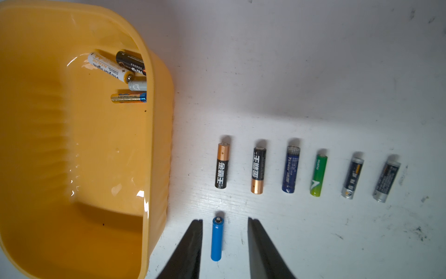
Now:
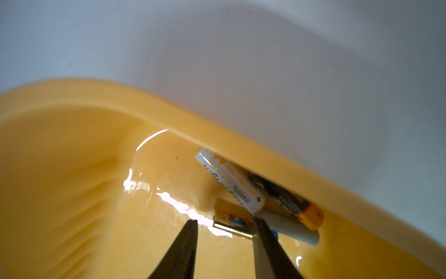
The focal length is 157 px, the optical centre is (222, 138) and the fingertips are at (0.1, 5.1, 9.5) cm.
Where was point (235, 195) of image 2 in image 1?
[111, 73]
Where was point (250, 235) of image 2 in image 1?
[132, 99]
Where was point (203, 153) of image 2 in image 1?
[90, 57]
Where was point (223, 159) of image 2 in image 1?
[100, 57]
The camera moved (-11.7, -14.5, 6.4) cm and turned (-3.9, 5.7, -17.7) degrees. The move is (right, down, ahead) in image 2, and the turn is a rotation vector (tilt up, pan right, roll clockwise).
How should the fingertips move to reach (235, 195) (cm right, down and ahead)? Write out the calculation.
Same point in image 1: (111, 73)
Lens distortion: small
Without the rotation = (111, 73) rotated by (3.9, -5.7, 17.7) degrees = (111, 17)
Shift in y = 17 - 195 = -178 px
Pixels from centre = 17 - 138 = -121 px
Depth = (focal length · move down - pixels from centre · move ahead) / shift = (157 · (-14.5) - (-121) · 6.4) / (-178) = (-2276.5 - (-774.4)) / (-178) = -1502.1 / (-178) = 8.4 cm
Right of the camera ≈ 0.7 cm
Down from the camera ≈ 2.9 cm
Offset = (right, down, depth) - fingertips = (0.7, 2.9, 8.4) - (0.1, 5.1, 9.5) = (0.6, -2.2, -1.1) cm
Would closing now pinch that exact spot? no
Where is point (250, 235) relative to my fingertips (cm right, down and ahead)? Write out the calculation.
Same point in image 1: (132, 99)
Lens distortion: small
Without the rotation = (132, 99) rotated by (3.9, -5.7, 17.7) degrees = (127, 54)
Shift in y = 54 - 235 = -181 px
Pixels from centre = 54 - 138 = -84 px
Depth = (focal length · move down - pixels from centre · move ahead) / shift = (157 · (-14.5) - (-84) · 6.4) / (-181) = (-2276.5 - (-537.6)) / (-181) = -1738.9 / (-181) = 9.6 cm
Right of the camera ≈ 1.7 cm
Down from the camera ≈ 5.6 cm
Offset = (right, down, depth) - fingertips = (1.7, 5.6, 9.6) - (0.1, 5.1, 9.5) = (1.6, 0.5, 0.1) cm
Would closing now pinch that exact spot? yes
